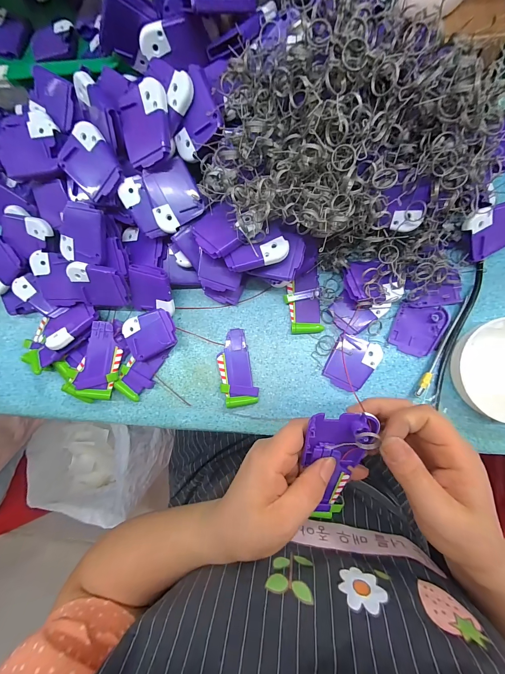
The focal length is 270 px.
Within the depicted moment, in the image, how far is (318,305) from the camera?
0.322 meters

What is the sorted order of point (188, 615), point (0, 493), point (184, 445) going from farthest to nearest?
point (0, 493) > point (184, 445) > point (188, 615)

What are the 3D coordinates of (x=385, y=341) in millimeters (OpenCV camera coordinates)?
(155, 6, 315)

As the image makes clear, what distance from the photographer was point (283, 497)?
200 millimetres

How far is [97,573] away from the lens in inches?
10.70

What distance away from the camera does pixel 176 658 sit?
17.6 centimetres

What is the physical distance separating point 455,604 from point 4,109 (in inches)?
26.40

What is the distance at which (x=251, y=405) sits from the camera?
322 millimetres

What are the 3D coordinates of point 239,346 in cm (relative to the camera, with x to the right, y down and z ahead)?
(-1.5, 1.1, 32.4)

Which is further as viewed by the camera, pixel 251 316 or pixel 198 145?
pixel 251 316

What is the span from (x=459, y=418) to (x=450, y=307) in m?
0.125

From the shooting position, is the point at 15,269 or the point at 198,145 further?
the point at 15,269

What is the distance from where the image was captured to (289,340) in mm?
326

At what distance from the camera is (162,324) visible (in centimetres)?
31.5

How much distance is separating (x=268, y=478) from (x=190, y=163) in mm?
291

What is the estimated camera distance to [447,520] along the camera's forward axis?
18.2 cm

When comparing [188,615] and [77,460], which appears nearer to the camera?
[188,615]

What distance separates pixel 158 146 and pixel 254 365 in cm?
23.9

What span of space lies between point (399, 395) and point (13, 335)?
49.2cm

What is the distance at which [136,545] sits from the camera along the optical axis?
260 millimetres

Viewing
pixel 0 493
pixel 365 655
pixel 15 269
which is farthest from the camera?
pixel 0 493

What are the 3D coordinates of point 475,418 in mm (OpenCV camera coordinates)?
(246, 90, 298)

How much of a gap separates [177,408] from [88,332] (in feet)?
0.452
